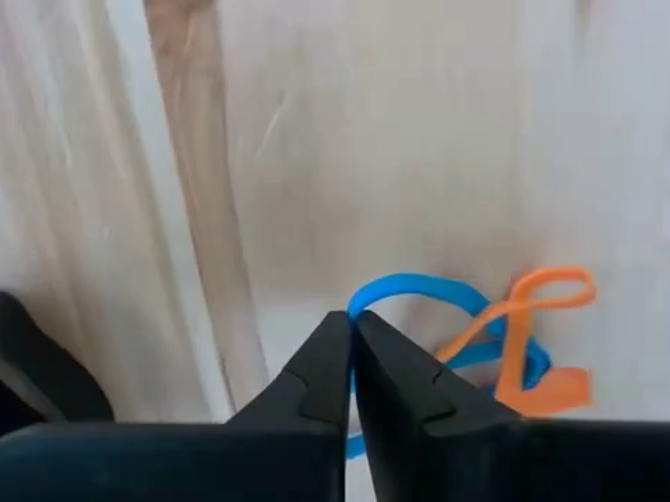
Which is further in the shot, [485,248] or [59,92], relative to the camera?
[485,248]

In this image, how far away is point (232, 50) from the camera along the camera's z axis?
0.104 meters

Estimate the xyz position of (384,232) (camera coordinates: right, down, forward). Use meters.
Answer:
(0.013, -0.005, 0.123)

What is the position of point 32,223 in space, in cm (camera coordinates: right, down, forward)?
(-7.4, -0.7, 10.7)

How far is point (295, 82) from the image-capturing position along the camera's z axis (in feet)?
0.355

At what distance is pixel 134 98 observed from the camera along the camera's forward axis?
103 millimetres

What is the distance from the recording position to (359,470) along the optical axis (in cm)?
14.5

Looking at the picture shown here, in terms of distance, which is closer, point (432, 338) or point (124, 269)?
point (124, 269)

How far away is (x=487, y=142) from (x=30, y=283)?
12.4cm

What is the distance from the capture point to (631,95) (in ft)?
0.407

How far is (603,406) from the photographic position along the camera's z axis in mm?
154

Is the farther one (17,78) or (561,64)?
(561,64)

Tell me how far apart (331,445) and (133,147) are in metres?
0.094

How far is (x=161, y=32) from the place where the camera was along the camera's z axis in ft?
0.328

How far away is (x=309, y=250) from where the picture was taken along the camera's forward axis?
0.396 ft

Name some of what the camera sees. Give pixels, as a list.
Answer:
- orange band (514, 345)
- blue rubber band (422, 300)

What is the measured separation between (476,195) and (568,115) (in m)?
0.032

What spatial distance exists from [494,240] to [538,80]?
43 mm
